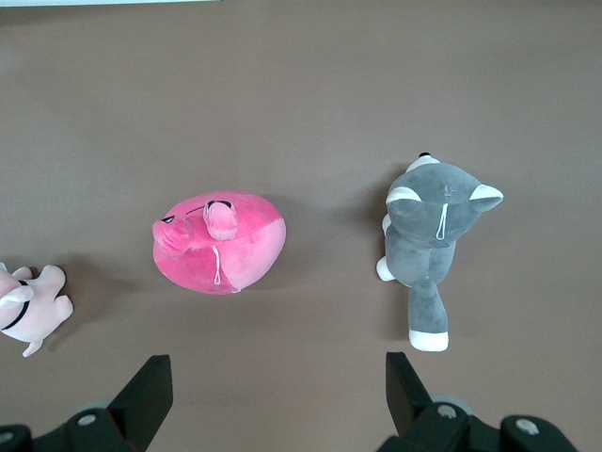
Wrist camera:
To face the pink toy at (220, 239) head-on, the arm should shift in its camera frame up.
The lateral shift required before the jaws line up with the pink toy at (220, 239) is 8.4 cm left.
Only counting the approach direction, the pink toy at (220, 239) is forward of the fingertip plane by 27.0 cm.
